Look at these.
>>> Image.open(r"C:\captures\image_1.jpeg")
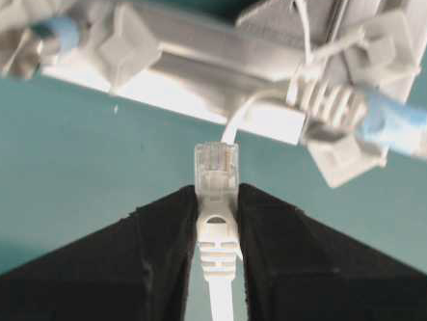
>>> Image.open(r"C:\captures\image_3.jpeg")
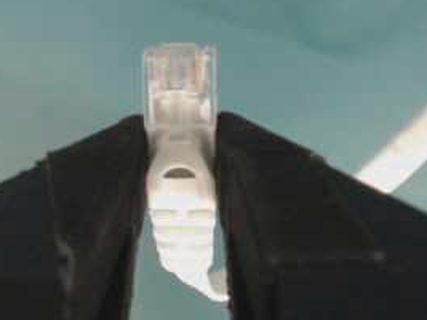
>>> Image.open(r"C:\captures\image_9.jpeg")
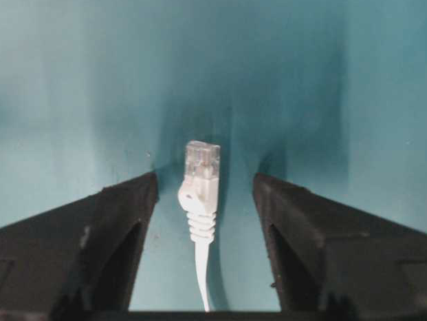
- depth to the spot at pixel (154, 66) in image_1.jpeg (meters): 0.199
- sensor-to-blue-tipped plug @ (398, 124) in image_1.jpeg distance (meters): 0.164
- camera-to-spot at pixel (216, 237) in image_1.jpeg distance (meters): 0.155
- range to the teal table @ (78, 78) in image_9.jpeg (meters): 0.168
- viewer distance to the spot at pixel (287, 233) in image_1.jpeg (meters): 0.107
